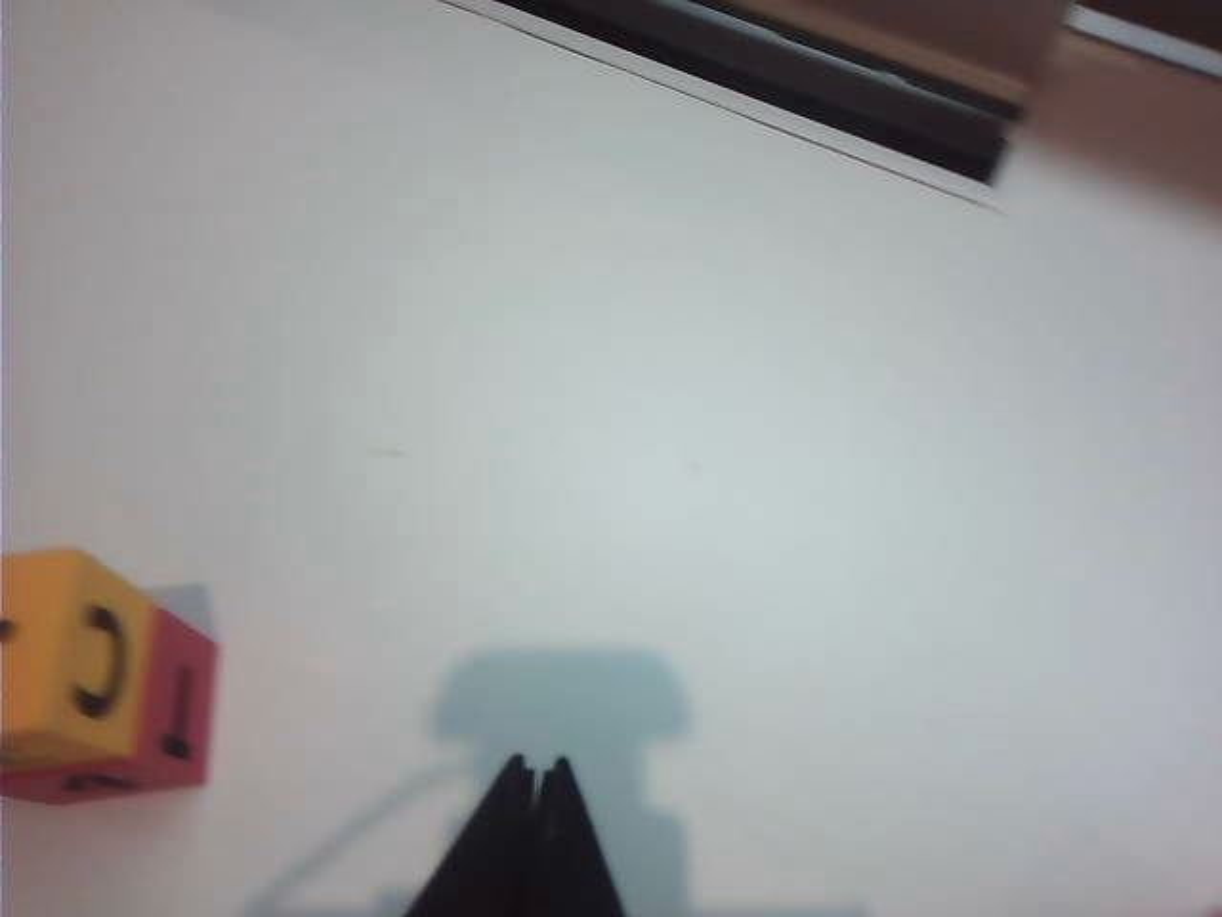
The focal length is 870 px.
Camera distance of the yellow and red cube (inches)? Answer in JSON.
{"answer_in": 9.7}
